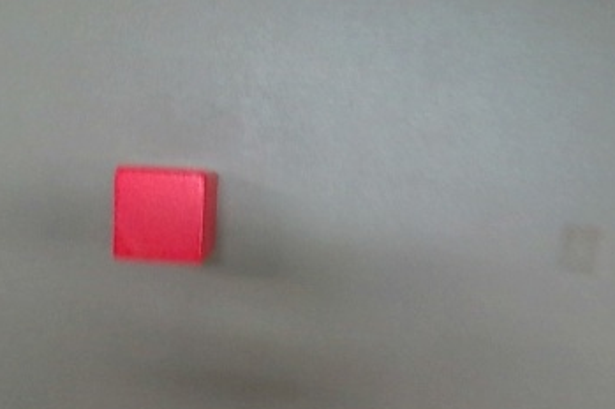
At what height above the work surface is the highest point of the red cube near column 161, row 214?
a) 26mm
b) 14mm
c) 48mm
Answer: c
